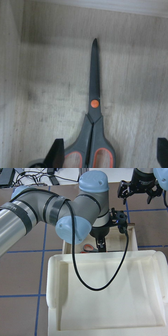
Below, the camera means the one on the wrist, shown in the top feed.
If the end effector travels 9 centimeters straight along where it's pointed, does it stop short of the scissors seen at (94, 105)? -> No.
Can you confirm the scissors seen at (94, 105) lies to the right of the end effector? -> No.
